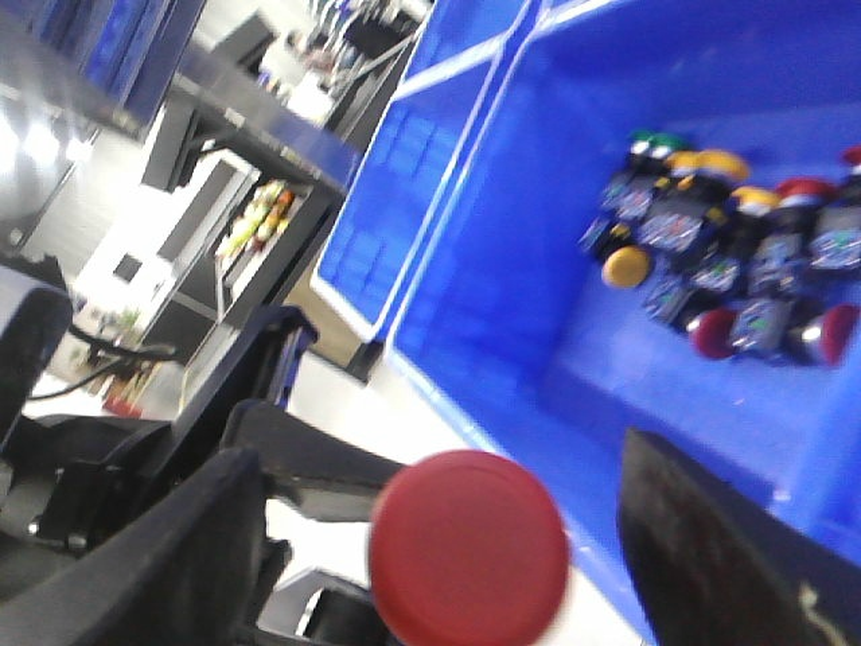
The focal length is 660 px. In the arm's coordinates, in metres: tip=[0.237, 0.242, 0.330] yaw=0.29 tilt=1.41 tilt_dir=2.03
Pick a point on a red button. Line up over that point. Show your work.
Red button: pixel (467, 532)
Spot straight below the gripper: (483, 514)
Offset right in the image ~ -0.005 m
Offset up in the image ~ -0.002 m
Image right, in the arm's axes = (cos(yaw), sin(yaw)) = (cos(0.29), sin(0.29)) = (0.958, 0.286)
Image up, in the arm's axes = (-sin(yaw), cos(yaw)) = (-0.286, 0.958)
Move = offset right * image right + offset up * image up = -0.005 * (0.958, 0.286) + (-0.002) * (-0.286, 0.958) = (-0.004, -0.003) m
Goal = tip + move = (0.237, 0.242) + (-0.004, -0.003) = (0.233, 0.239) m
Length of the move = sqrt((-0.004)**2 + (-0.003)**2) = 0.005 m
Lined up already (within 0.02 m)? 0.005 < 0.02, so yes
